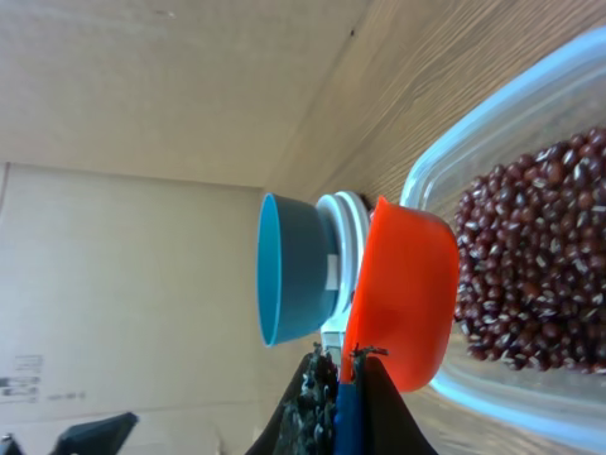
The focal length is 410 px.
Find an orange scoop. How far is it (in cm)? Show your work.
Pixel: (402, 314)
Endpoints: (356, 289), (452, 311)
Span in the image = √((452 − 356)² + (311 − 289)²) = 98 px
True span ≈ 3.1 cm
Distance = focal length × true span / span in the image = 410 × 3.1 / 98 = 13.0 cm
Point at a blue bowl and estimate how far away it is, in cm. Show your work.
Pixel: (298, 286)
Endpoints: (297, 201), (297, 338)
Span in the image = 338 − 201 = 137 px
True span ≈ 14.0 cm
Distance = focal length × true span / span in the image = 410 × 14.0 / 137 = 41.9 cm
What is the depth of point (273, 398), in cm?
92.7
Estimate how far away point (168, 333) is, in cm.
113.5
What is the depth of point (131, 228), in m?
1.126
